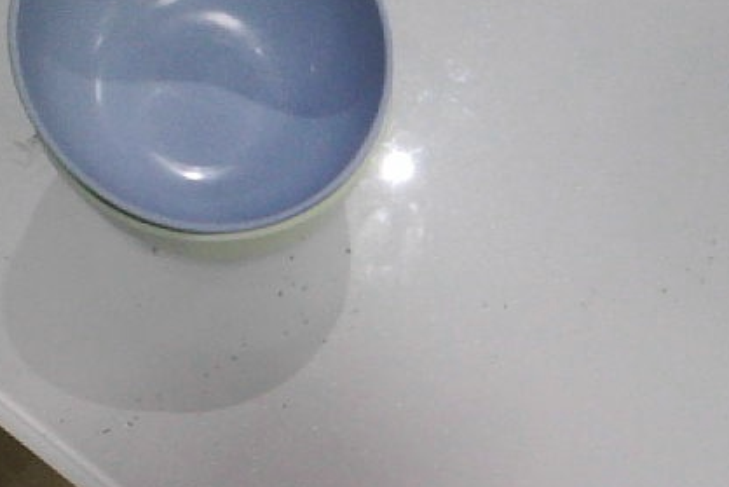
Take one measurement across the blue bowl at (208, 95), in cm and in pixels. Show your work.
True size: about 13.0 cm
Edge pixels: (21, 98), (384, 98)
Size in pixels = 384 - 21 = 363 px
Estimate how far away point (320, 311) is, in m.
0.358
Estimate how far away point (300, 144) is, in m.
0.356
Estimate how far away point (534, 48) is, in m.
0.410
